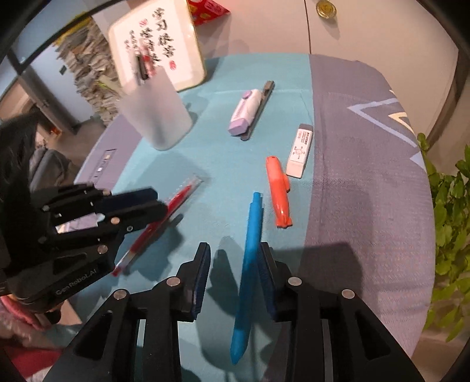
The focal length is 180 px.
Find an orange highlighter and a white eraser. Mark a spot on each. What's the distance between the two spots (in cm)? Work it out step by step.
Orange highlighter: pixel (279, 194), depth ≈ 14.6 cm
White eraser: pixel (301, 150), depth ≈ 15.9 cm
Offset across the image ≈ 5.0 cm
Depth offset = 15.9 - 14.6 = 1.3 cm
Straight-line distance = √(offset across the image² + depth offset²) = √(5.0² + 1.3²) = 5.2 cm
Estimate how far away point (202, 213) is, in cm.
16.8
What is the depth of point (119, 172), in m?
0.234
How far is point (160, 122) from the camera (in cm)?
18.9
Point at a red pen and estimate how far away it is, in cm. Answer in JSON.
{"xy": [176, 203], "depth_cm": 17.5}
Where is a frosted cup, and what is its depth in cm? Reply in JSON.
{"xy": [156, 115], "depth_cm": 17.8}
